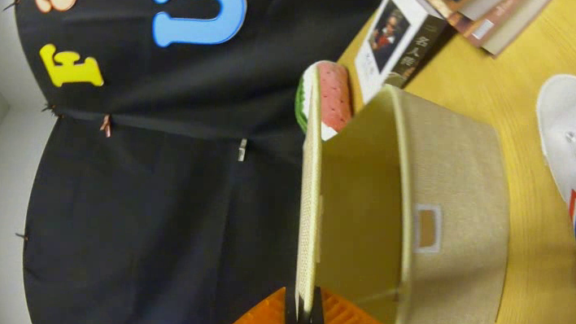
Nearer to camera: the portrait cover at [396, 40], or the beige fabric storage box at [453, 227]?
the beige fabric storage box
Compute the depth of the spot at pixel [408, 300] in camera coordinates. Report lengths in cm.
13.9 centimeters
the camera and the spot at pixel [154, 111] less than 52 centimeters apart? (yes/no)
no
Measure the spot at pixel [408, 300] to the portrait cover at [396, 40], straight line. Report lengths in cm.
42.5 centimeters
